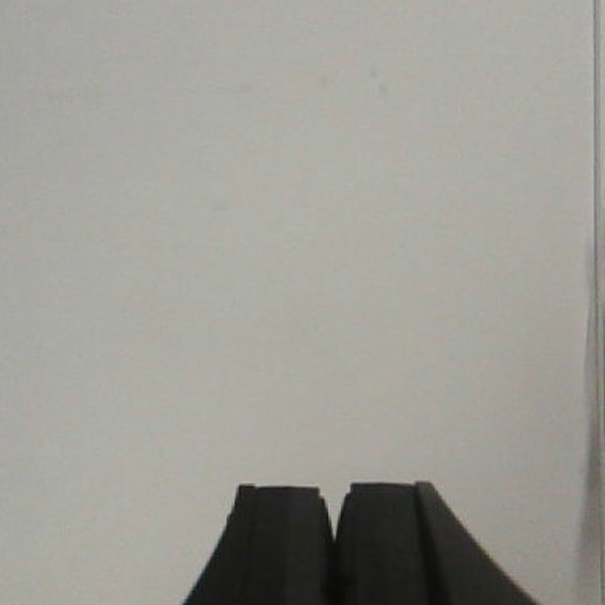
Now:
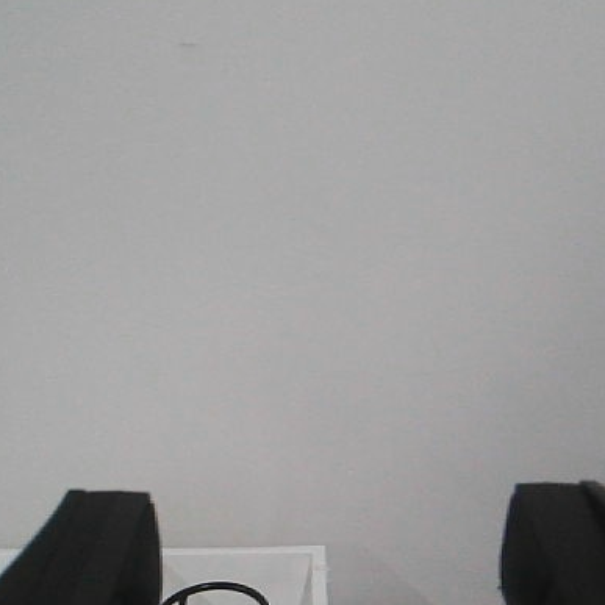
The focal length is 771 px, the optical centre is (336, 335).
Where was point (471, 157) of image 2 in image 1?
[434, 290]
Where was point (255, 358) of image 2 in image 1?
[256, 459]
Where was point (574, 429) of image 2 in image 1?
[539, 526]
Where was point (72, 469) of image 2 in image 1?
[86, 564]
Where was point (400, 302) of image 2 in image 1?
[381, 410]
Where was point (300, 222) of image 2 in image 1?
[296, 342]
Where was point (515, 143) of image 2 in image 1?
[469, 279]
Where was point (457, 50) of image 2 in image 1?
[419, 210]
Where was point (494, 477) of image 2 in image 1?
hidden
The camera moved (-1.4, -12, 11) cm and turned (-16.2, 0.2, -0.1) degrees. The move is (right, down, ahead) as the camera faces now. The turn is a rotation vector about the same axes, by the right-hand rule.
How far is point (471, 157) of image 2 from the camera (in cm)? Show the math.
Same point in image 1: (434, 290)
Lens distortion: small
With the camera's turn undone = (434, 290) rotated by (16.2, -0.2, 0.1) degrees = (437, 62)
Shift in y = 62 − 157 = -95 px
Pixels from centre = 62 − 335 = -273 px
Depth = (focal length × move down − pixels from centre × move ahead) ÷ shift = (771 × (-12) − (-273) × 11) ÷ (-95) = (-9252 − (-3003)) ÷ (-95) = -6249 ÷ (-95) = 65.8 cm
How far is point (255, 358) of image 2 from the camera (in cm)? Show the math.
Same point in image 1: (256, 459)
Lens distortion: small
With the camera's turn undone = (256, 459) rotated by (16.2, -0.2, 0.1) degrees = (254, 239)
Shift in y = 239 − 358 = -119 px
Pixels from centre = 239 − 335 = -96 px
Depth = (focal length × move down − pixels from centre × move ahead) ÷ shift = (771 × (-12) − (-96) × 11) ÷ (-119) = (-9252 − (-1056)) ÷ (-119) = -8196 ÷ (-119) = 68.9 cm
